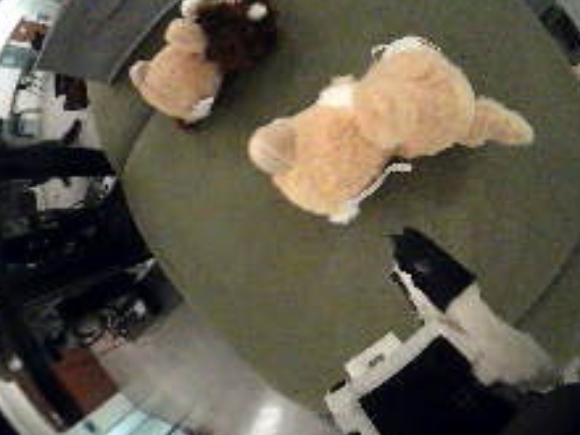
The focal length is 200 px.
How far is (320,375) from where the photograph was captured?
0.232 m

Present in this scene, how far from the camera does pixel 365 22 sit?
137 mm

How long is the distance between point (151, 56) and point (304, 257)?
0.365m

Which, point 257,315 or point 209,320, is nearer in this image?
point 257,315

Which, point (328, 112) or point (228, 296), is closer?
point (328, 112)

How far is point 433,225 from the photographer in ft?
0.536

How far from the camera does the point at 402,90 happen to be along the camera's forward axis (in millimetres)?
76

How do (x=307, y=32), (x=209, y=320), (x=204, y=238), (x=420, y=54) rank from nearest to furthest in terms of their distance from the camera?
(x=420, y=54)
(x=307, y=32)
(x=204, y=238)
(x=209, y=320)

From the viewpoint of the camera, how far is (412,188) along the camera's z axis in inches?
6.38

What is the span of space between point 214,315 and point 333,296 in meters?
0.167

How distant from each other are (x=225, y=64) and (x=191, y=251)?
0.713ft

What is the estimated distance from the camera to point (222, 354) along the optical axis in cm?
93.5

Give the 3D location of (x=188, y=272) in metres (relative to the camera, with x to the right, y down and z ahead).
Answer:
(-0.137, 0.078, 0.252)

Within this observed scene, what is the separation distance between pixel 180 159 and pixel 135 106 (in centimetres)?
14.7

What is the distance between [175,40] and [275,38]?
0.362 feet

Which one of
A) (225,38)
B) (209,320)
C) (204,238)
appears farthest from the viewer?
(209,320)

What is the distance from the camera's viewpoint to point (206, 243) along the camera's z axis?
23.0 centimetres

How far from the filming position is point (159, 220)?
25.0 centimetres

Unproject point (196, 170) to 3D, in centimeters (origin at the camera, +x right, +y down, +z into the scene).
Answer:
(-10.9, -5.3, 21.4)

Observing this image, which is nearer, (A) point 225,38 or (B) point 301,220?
(A) point 225,38

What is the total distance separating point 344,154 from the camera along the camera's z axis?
3.59 inches

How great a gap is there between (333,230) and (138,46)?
42.8cm

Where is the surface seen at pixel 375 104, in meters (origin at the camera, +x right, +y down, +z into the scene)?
(0.041, -0.053, 0.080)
